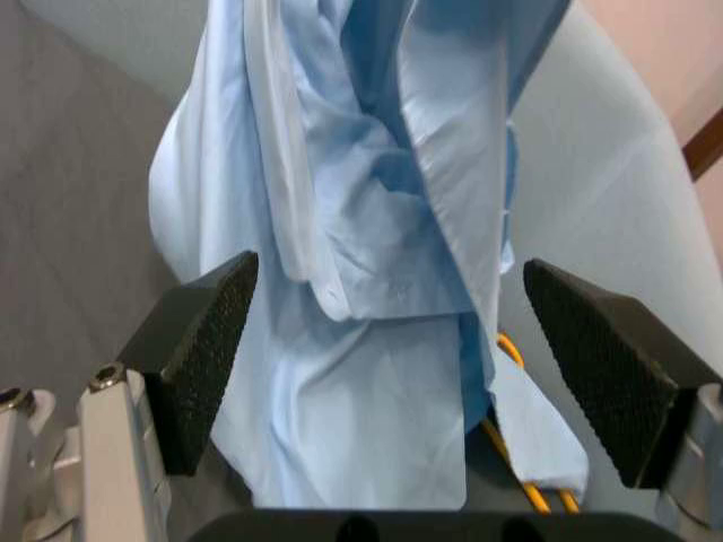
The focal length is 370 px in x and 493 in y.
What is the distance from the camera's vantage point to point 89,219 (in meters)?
0.310

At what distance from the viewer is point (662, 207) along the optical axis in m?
0.525

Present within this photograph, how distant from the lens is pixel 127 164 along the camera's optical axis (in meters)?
0.368

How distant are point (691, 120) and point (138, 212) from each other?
3.018ft

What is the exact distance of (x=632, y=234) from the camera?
544 mm

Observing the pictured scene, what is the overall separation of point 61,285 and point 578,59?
0.646m

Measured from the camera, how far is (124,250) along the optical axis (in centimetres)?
31.2

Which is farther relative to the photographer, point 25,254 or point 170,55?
point 170,55

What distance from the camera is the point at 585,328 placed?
0.100m

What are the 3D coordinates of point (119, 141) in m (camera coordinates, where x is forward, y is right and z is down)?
(0.380, -0.251, -0.104)

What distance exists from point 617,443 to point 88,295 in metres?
0.328

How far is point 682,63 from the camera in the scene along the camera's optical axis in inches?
25.05

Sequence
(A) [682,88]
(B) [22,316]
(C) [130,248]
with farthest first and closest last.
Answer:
(A) [682,88], (C) [130,248], (B) [22,316]

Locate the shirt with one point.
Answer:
(362, 260)

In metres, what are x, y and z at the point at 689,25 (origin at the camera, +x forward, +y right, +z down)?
(0.612, 0.556, -0.314)

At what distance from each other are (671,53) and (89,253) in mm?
875

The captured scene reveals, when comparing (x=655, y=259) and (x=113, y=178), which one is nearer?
(x=113, y=178)

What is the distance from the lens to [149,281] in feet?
1.016
